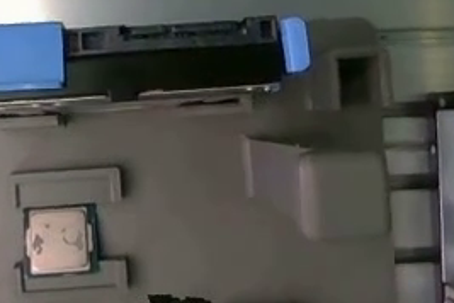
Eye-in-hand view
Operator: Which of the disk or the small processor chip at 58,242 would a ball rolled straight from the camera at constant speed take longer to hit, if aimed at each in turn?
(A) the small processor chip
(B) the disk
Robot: A
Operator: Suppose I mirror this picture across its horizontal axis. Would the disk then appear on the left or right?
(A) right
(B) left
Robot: B
